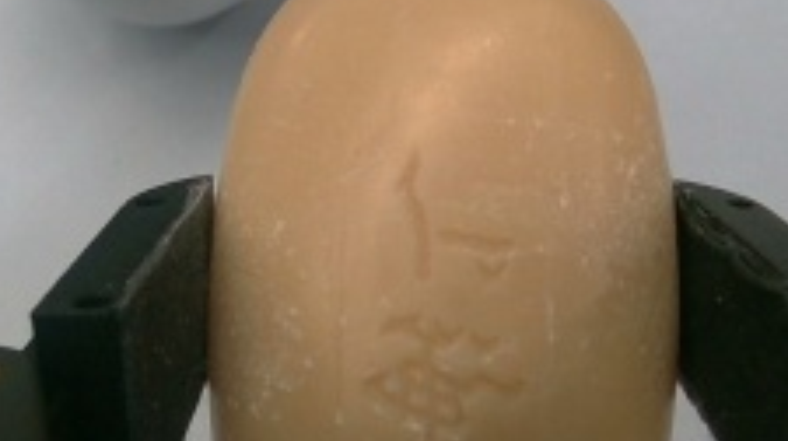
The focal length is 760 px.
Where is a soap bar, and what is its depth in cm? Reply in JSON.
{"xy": [443, 330], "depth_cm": 7.7}
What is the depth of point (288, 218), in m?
0.082
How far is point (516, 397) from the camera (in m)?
0.078
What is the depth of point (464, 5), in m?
0.085
